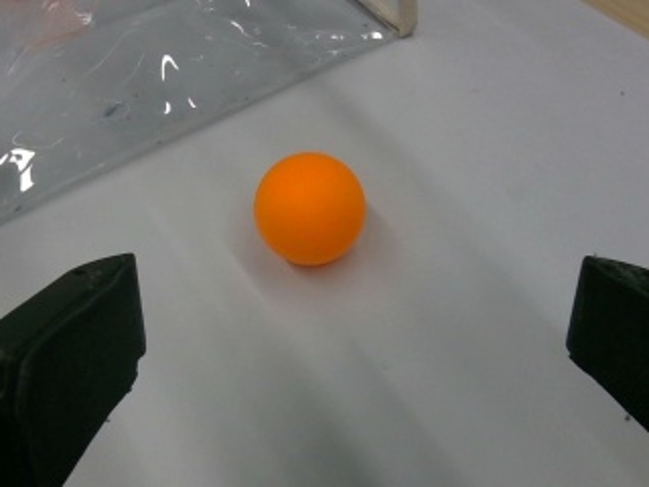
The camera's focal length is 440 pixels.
Which has the lower depth value, pixel (189, 467) or pixel (514, 49)?
Answer: Pixel (189, 467)
Which has the lower depth value, pixel (345, 343) or pixel (420, 226)?
Answer: Pixel (345, 343)
Which has the lower depth value, pixel (145, 33) or pixel (13, 234)?
Answer: Pixel (13, 234)
What's the distance to pixel (94, 55) from the camera position (cm)?
Answer: 23.0 cm
How distant is pixel (189, 467) from pixel (94, 55) (cm)?
Answer: 21.0 cm
What's the length of the vector from pixel (13, 234) to pixel (514, 49) (cm)?
Answer: 25.7 cm
